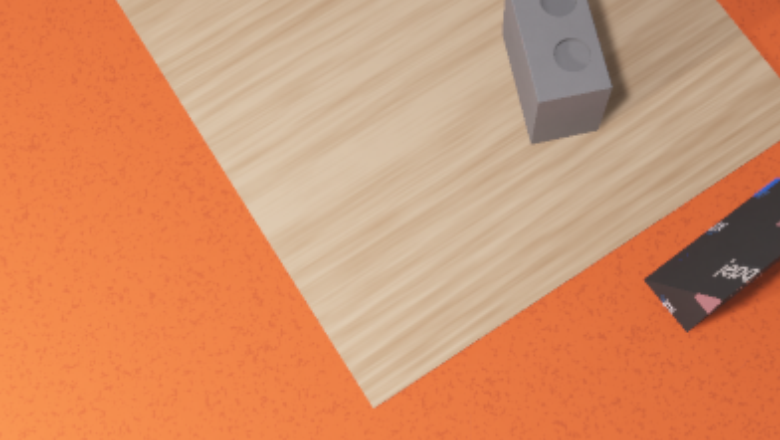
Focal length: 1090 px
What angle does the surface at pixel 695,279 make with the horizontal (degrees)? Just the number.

67

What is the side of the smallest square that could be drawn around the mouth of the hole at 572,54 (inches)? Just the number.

0.7

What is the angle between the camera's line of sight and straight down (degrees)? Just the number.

17

